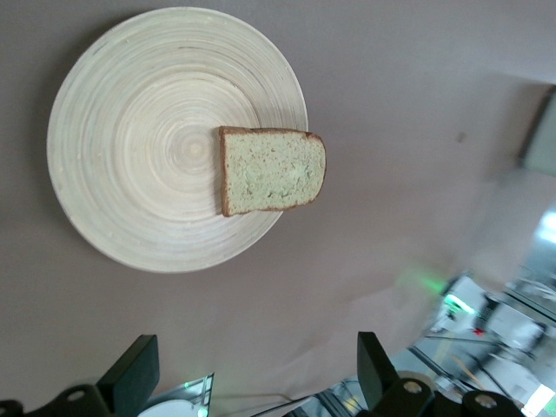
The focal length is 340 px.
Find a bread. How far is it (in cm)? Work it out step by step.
Pixel: (273, 167)
Endpoints: (222, 171), (325, 167)
Size in pixels = √((325 − 222)² + (171 − 167)²) = 103 px
Physical size ≈ 14.1 cm
Distance from the camera = focal length × physical size / size in pixels = 340 × 14.1 / 103 = 46.5 cm
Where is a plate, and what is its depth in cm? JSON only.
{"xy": [142, 106], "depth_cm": 35.2}
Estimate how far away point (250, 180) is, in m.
0.44
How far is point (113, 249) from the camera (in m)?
0.38
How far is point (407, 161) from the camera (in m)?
0.68
